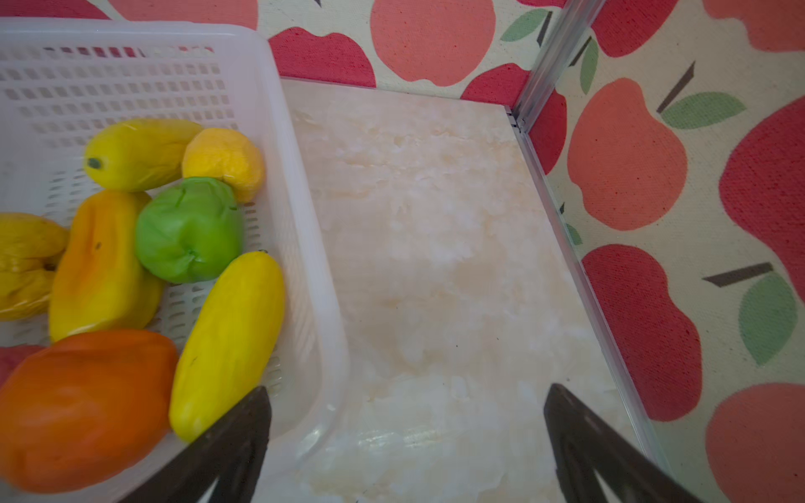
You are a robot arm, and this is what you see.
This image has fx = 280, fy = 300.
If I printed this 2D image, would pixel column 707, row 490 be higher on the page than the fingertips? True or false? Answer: False.
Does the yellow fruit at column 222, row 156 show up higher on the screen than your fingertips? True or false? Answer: True.
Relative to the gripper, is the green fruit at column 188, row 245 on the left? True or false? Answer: True.
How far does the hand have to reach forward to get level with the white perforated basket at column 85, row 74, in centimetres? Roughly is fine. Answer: Still 22 cm.
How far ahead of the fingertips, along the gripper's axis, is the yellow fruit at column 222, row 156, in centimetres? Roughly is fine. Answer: 19 cm ahead.
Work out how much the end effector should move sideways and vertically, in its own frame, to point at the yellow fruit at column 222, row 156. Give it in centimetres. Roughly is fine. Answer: Shift 16 cm left and 4 cm up.
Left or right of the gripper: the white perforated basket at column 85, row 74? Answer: The answer is left.
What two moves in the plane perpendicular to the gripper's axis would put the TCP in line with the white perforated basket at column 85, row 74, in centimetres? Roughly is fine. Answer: It's 28 cm left and 10 cm up.
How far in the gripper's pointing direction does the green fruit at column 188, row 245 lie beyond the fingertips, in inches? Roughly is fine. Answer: Something like 5 in.
